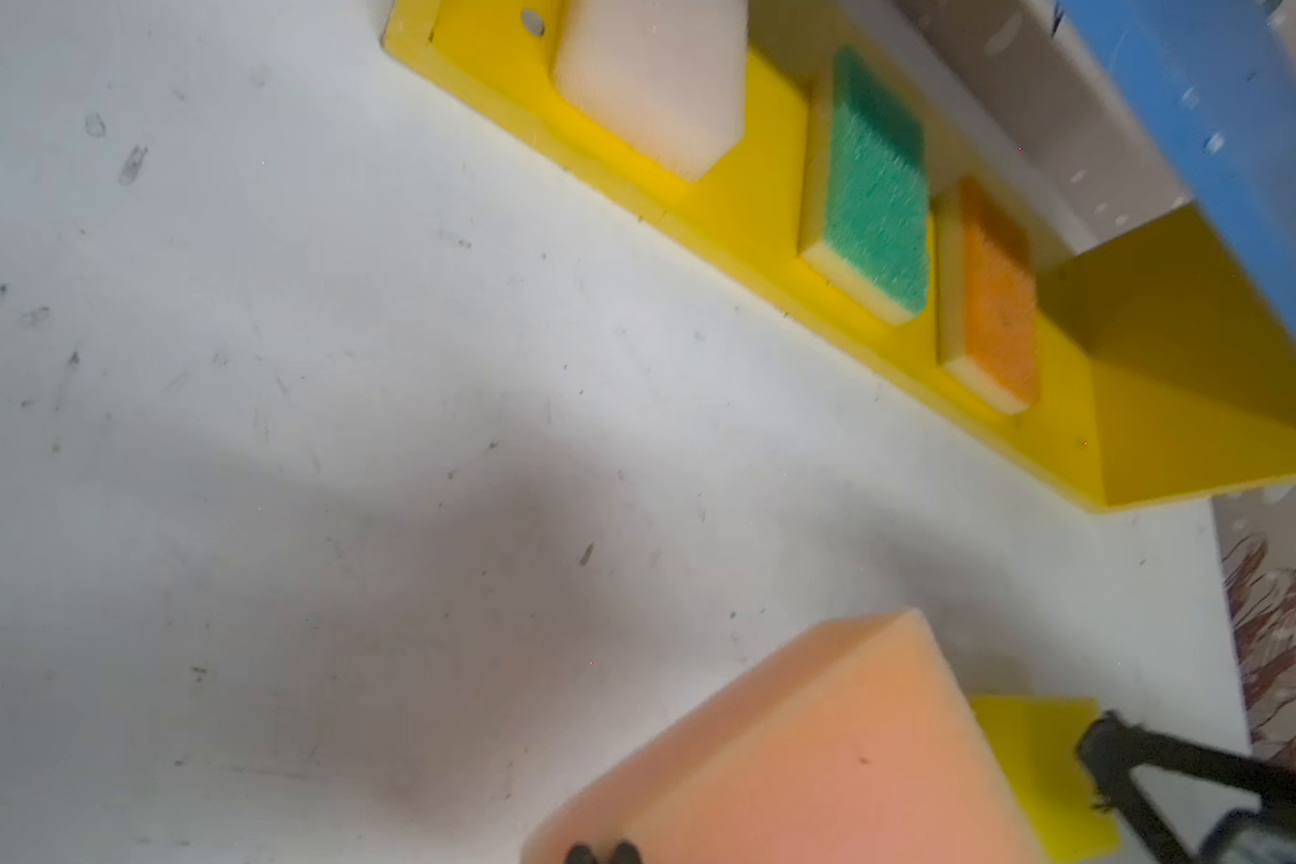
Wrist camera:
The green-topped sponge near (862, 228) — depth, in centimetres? 28.4cm
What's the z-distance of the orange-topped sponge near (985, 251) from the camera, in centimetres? 34.7cm
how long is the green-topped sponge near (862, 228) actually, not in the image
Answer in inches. 4.7in
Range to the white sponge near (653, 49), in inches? 8.6in
